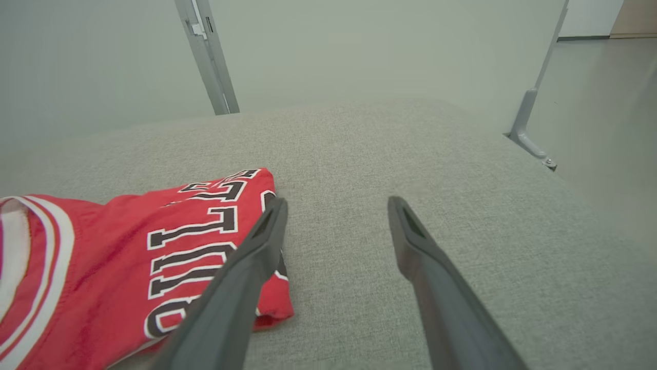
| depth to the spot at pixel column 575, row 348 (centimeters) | 15 |
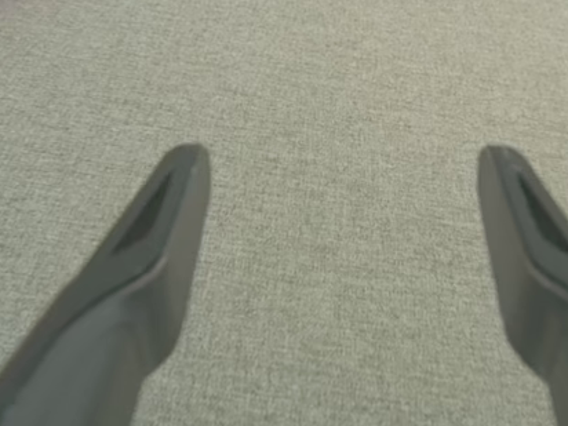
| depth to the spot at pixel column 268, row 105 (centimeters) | 27 |
